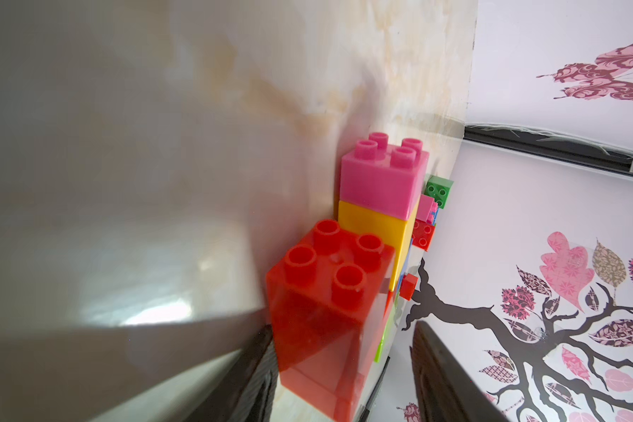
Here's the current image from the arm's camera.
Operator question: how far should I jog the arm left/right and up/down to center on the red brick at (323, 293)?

left: 0.6 cm; up: 3.4 cm

